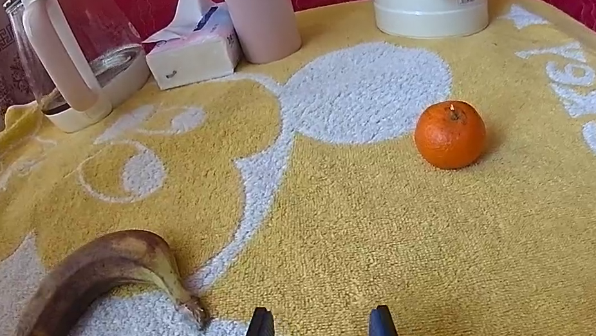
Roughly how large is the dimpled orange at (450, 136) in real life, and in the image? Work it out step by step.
Actual size ≈ 3.7 cm
Edges: (439, 102), (461, 168)
Size in the image = √((461 − 439)² + (168 − 102)²) = 70 px
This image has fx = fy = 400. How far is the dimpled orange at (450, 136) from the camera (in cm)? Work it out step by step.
Depth = focal length × actual size / size in the image = 400 × 3.7 / 70 = 21.1 cm
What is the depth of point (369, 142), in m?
0.245
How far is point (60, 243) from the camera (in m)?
0.246
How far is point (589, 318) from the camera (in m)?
0.132
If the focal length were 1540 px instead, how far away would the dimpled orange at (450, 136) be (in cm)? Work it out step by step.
Depth = focal length × actual size / size in the image = 1540 × 3.7 / 70 = 81.4 cm
